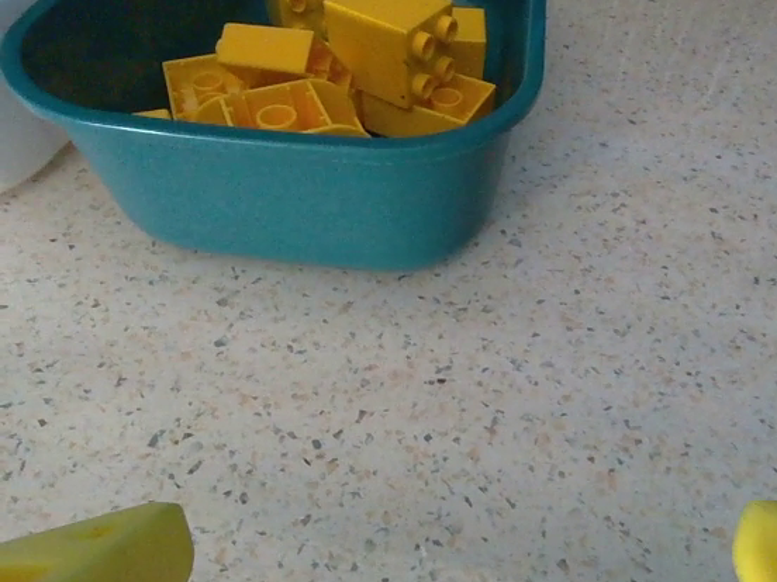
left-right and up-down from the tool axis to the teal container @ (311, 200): left by 0.04 metres, then up by 0.03 metres
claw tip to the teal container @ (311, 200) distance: 0.11 metres
